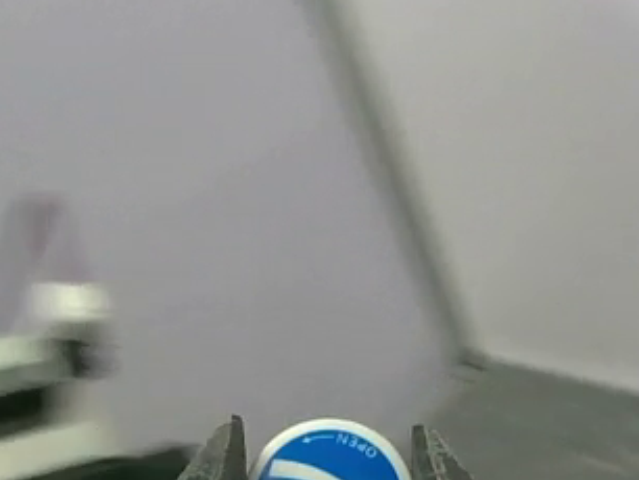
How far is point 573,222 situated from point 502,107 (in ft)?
0.489

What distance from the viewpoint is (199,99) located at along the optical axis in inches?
36.02

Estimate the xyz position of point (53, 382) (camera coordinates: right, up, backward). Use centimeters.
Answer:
(-9.3, -5.0, -28.3)

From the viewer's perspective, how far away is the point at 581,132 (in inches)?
33.18

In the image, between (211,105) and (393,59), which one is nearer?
(211,105)

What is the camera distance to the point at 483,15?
0.866m

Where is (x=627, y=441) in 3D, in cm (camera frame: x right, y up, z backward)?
(33.5, -21.8, -85.8)

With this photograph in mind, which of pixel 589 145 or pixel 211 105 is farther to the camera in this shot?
pixel 211 105

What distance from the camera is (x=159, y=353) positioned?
900 mm

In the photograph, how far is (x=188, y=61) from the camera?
90.6 cm

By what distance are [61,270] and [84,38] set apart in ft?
0.757

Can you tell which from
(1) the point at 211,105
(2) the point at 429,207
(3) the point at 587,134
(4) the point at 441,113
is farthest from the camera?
(2) the point at 429,207

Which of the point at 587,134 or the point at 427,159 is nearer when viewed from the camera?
the point at 587,134

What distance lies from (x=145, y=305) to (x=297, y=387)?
23.1cm

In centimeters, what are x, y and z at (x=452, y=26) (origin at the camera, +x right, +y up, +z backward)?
(14.4, 22.8, -90.5)

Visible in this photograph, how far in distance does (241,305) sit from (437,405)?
303 mm

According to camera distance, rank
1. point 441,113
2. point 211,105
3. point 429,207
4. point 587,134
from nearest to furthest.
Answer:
point 587,134 → point 211,105 → point 441,113 → point 429,207

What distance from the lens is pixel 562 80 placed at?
0.830 metres

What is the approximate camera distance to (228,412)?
37.58 inches

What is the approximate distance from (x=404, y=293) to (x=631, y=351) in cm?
30.9

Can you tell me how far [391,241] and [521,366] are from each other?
239 mm

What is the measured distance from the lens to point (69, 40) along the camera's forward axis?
32.69 inches

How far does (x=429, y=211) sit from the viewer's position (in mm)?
1085
